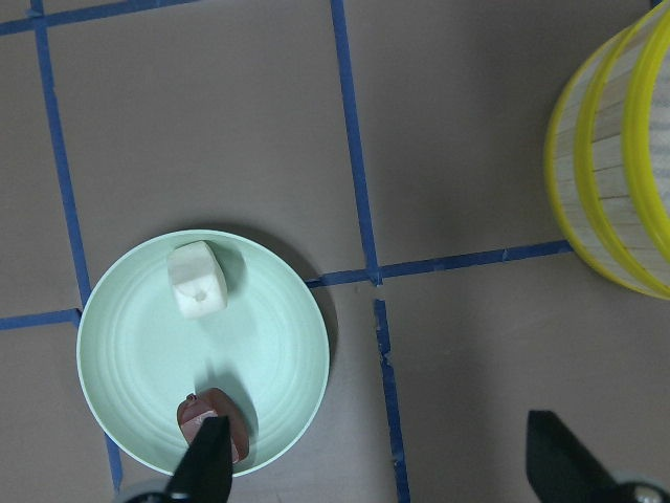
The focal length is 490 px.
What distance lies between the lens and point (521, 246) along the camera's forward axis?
0.390 metres

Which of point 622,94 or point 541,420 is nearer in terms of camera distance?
point 541,420

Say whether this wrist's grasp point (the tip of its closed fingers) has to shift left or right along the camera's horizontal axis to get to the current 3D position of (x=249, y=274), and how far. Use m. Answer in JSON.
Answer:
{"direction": "left", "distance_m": 0.084}

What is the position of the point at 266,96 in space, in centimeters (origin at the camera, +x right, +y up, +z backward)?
(-5.7, 12.6, -39.0)

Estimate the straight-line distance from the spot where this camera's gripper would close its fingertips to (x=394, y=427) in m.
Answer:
0.262

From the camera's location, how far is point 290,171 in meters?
0.394

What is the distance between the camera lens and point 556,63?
379mm

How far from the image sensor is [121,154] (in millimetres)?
398

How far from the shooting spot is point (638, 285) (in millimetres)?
317

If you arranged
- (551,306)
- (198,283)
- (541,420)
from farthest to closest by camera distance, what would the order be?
(551,306) > (198,283) > (541,420)

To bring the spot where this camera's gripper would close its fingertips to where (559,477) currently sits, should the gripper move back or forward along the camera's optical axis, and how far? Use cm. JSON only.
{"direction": "back", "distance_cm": 3.4}

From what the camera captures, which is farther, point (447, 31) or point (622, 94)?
point (447, 31)

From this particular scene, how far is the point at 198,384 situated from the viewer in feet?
1.333

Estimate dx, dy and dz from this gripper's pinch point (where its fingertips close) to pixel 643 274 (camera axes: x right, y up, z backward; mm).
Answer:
(171, 45, -131)

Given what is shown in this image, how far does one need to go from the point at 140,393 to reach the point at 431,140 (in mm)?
317

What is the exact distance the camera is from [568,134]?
0.327 meters

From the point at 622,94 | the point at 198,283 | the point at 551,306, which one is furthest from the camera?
the point at 551,306

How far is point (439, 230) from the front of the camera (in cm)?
39.2

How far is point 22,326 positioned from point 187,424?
6.90 inches

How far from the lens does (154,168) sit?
1.306ft

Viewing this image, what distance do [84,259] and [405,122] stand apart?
0.947ft

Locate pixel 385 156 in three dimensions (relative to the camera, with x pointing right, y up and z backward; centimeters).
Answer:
(3.8, 7.8, -39.0)

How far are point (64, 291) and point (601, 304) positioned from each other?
44.3 cm

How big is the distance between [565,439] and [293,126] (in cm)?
31.9

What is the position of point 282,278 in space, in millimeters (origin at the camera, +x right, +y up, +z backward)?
(-44, -20, -387)

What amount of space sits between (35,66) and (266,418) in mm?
346

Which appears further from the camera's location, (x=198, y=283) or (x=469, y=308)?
(x=469, y=308)
